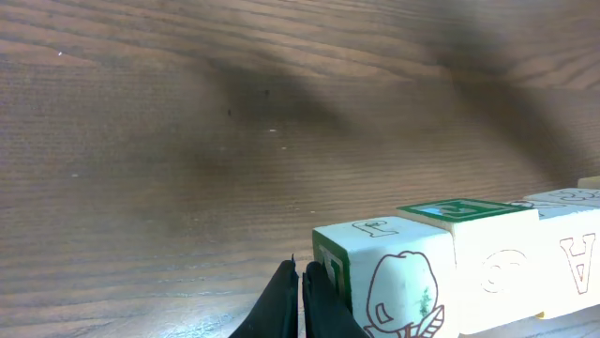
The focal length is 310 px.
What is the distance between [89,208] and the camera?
202 mm

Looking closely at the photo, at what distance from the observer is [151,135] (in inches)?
8.83

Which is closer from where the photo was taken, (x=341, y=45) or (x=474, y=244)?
(x=474, y=244)

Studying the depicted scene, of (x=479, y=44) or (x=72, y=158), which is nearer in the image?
(x=72, y=158)

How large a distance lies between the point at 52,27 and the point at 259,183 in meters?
0.188

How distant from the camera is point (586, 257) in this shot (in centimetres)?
9.6

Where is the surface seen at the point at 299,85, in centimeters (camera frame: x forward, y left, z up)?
(27.1, 0.3, 7.5)

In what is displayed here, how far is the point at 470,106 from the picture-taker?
0.328m

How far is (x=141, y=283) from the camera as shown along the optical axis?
20.2cm

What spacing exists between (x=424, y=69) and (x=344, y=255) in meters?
0.298

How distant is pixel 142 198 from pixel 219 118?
0.270 ft

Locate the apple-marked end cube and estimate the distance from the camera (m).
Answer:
(398,281), 0.078 m

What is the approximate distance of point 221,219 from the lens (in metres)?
0.227

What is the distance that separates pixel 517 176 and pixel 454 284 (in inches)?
12.32

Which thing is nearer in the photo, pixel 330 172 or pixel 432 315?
pixel 432 315

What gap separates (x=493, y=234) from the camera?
0.085 meters

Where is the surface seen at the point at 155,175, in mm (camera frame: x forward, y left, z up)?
(219, 107, -4)

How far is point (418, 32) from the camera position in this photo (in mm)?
329
